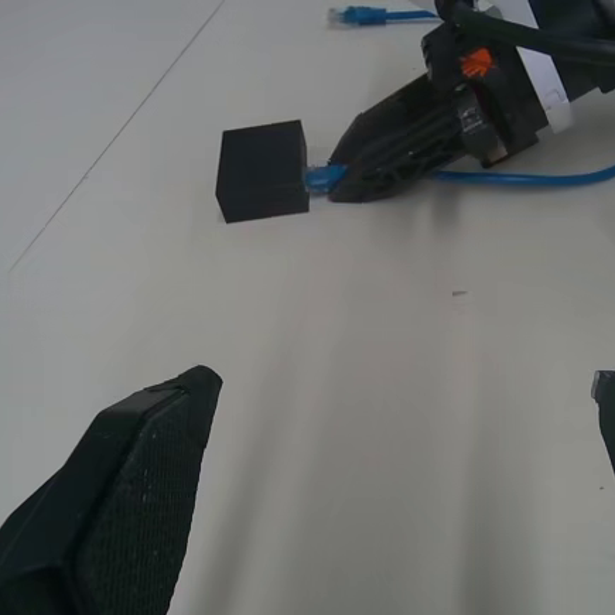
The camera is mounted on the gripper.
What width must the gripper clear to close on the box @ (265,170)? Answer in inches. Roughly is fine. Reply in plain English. The box @ (265,170) is roughly 2 inches across.
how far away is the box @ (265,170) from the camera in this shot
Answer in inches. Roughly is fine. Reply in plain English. Measured from the camera, the box @ (265,170) is 11 inches away.
